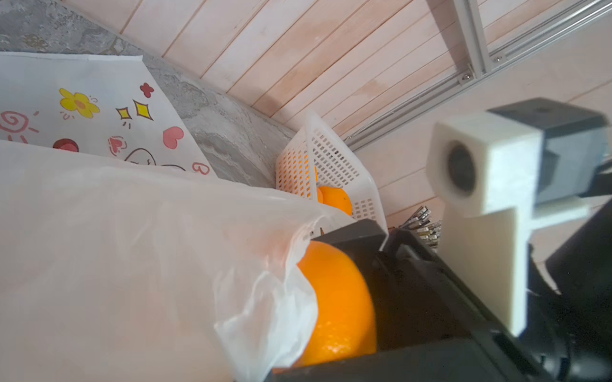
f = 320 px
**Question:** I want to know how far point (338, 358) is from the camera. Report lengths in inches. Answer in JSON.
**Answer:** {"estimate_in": 4.9}

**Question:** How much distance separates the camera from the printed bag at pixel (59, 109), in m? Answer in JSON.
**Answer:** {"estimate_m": 0.284}

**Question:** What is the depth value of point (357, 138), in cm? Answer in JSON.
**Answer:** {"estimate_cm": 88.5}

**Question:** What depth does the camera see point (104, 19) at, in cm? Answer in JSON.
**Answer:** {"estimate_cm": 40.4}

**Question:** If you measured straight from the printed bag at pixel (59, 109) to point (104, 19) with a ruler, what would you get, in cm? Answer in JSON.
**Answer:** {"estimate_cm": 19.0}

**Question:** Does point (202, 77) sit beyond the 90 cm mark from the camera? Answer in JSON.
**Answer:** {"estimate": false}

